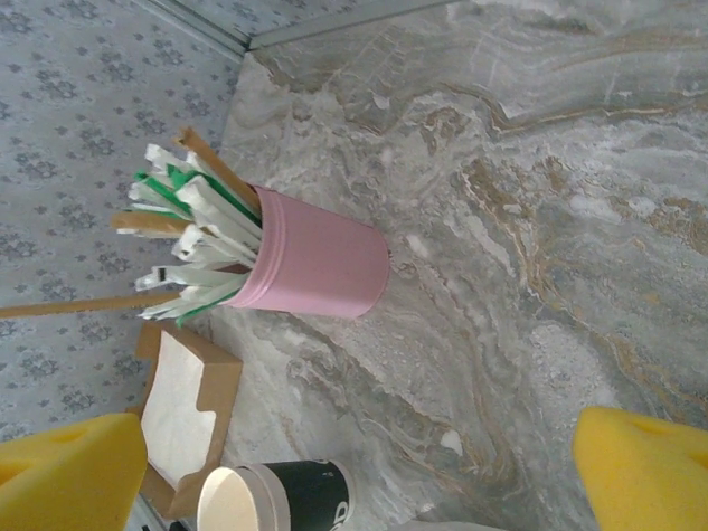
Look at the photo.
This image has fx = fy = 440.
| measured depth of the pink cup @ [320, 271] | 37.9 cm |
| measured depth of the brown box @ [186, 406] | 62.1 cm |
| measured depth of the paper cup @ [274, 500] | 34.8 cm |
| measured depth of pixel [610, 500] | 8.2 cm |
